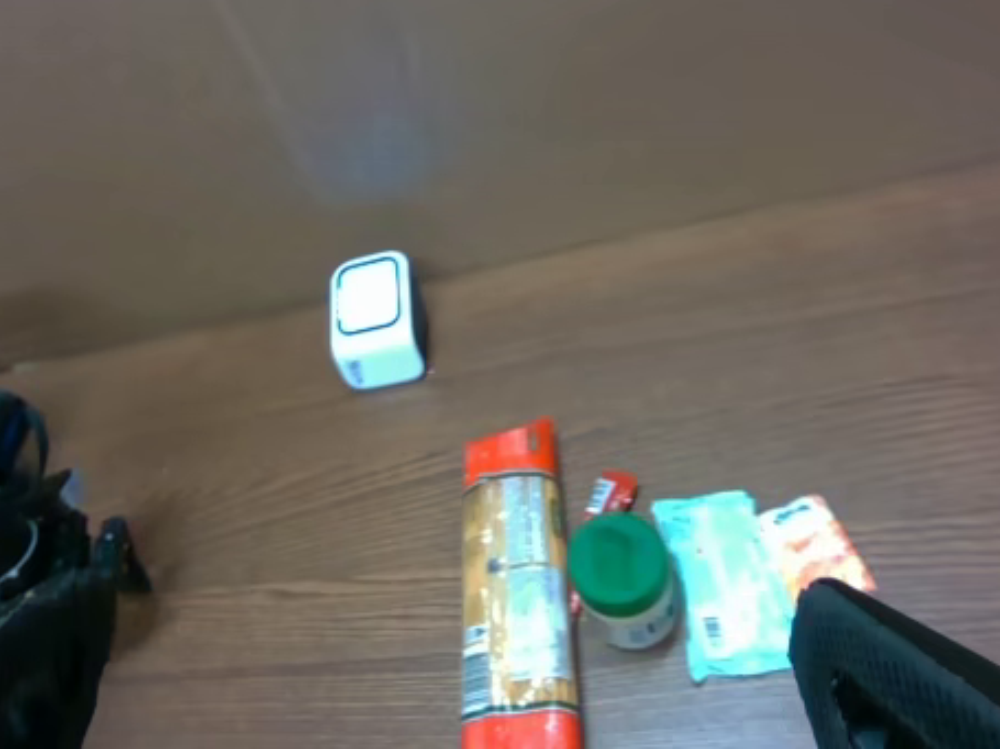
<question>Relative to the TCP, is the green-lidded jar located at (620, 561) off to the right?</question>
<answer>Yes.</answer>
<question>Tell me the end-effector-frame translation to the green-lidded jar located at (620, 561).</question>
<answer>Right 10.6 cm, down 24.8 cm and forward 29.6 cm.</answer>
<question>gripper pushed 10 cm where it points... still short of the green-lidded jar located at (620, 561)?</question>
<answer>Yes.</answer>
